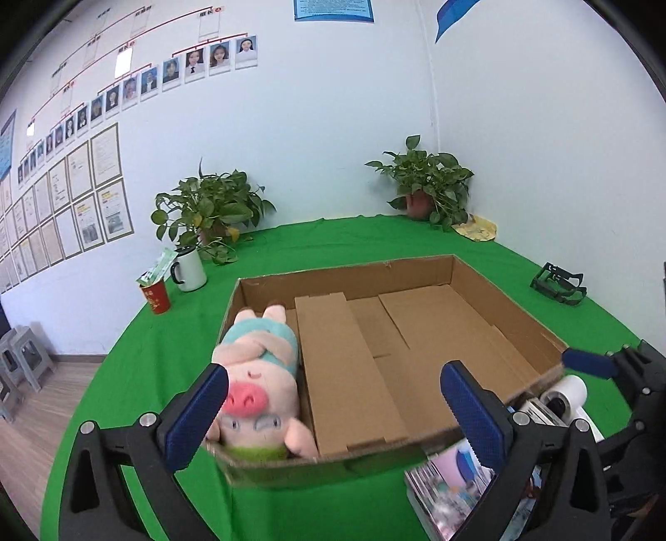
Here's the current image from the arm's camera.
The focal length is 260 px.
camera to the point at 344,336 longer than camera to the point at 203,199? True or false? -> False
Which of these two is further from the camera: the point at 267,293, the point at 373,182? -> The point at 373,182
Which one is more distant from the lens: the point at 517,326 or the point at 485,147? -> The point at 485,147
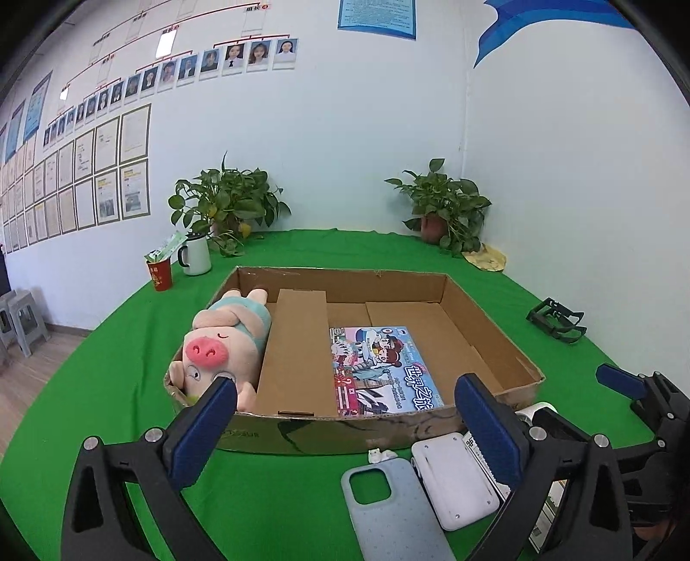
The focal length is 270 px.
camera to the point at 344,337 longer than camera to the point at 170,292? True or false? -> False
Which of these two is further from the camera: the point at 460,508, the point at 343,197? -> The point at 343,197
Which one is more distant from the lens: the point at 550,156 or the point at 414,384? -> The point at 550,156
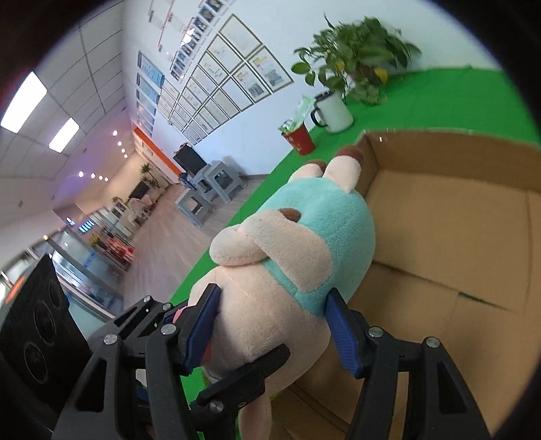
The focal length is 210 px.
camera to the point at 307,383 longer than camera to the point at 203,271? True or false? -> False
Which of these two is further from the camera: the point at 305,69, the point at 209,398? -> The point at 305,69
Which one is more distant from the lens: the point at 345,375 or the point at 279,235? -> The point at 345,375
